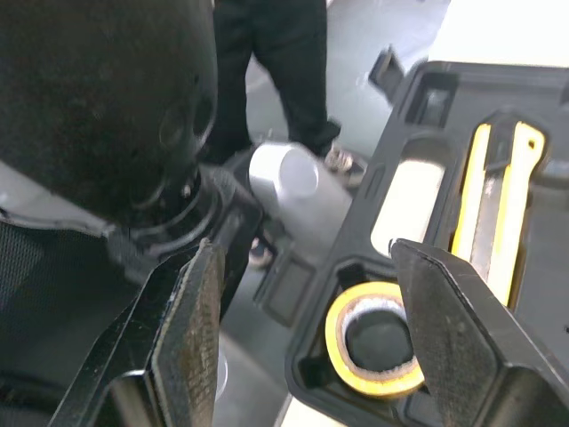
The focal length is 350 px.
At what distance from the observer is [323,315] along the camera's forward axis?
172 millimetres

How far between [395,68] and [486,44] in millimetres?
117

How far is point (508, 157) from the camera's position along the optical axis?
0.639 feet

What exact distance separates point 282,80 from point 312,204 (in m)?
0.529

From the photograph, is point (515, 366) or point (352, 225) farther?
point (352, 225)

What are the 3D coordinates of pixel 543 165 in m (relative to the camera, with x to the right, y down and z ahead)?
(0.149, -0.028, 0.194)

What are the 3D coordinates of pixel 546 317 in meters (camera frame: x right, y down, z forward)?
(0.118, 0.045, 0.151)

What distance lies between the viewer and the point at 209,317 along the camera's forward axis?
3.05 inches

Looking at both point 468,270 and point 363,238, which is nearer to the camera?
point 468,270

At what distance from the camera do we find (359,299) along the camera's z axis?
0.173 meters

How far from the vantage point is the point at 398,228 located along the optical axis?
210 millimetres

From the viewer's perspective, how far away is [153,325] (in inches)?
2.38

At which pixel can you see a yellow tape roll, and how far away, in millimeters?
(378,347), 167 millimeters

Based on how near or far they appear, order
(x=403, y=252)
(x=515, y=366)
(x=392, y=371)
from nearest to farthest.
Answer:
(x=515, y=366)
(x=403, y=252)
(x=392, y=371)

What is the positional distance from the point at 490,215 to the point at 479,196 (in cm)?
1.3

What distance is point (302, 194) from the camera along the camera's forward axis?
40.2cm

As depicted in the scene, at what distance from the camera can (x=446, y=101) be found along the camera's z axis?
24.2 centimetres

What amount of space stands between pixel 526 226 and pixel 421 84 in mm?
121
